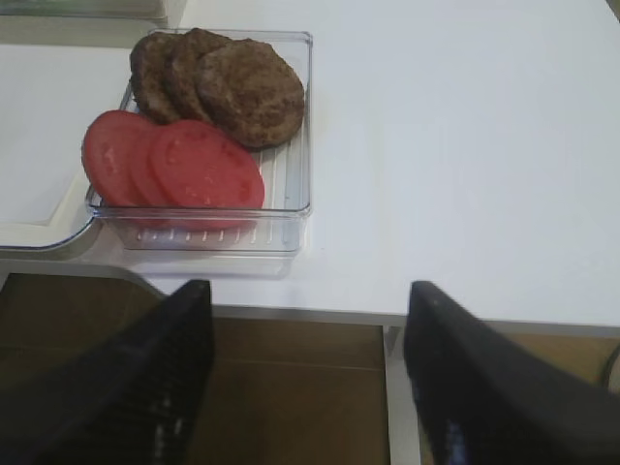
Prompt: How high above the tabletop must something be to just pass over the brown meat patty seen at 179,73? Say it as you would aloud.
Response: six centimetres

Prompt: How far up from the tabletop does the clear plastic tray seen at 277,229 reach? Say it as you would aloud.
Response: five centimetres

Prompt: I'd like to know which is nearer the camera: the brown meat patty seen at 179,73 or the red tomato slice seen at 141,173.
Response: the red tomato slice

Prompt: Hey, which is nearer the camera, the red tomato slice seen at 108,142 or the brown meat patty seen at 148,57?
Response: the red tomato slice

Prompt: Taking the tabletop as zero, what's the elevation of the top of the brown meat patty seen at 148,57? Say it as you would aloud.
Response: six centimetres

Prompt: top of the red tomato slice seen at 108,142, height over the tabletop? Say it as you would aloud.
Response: seven centimetres

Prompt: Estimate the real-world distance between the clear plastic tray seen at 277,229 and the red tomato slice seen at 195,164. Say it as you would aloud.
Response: seven centimetres

